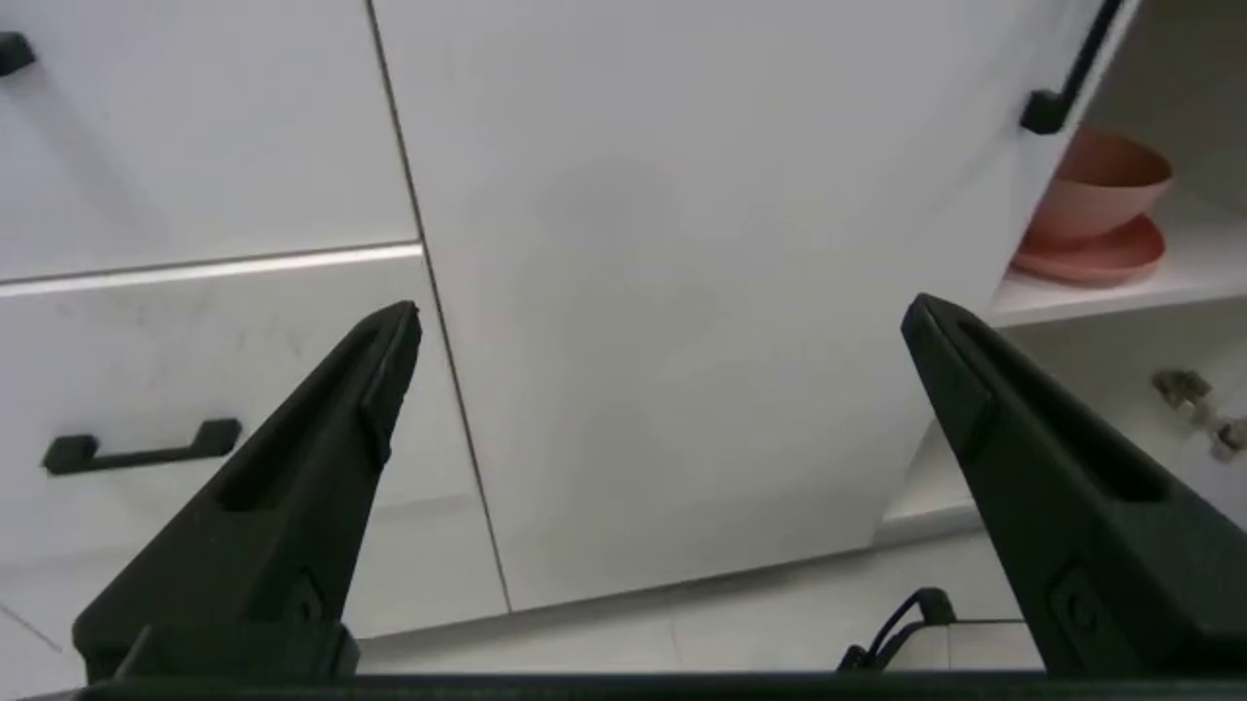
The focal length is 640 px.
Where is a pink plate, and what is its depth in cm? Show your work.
Pixel: (1115, 256)
Endpoints: (1026, 272), (1164, 241)
Span in pixels = √((1164 − 1026)² + (272 − 241)²) = 141 px
Real span ≈ 12.4 cm
Depth = focal length × real span / span in pixels = 640 × 12.4 / 141 = 56.3 cm
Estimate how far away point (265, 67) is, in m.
0.274
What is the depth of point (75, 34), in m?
0.256
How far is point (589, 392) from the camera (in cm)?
43.4
